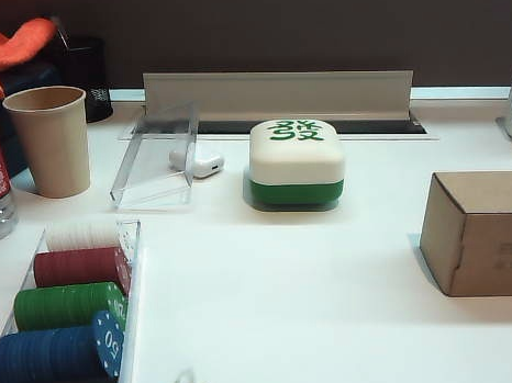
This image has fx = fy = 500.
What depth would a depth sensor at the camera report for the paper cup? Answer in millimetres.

445

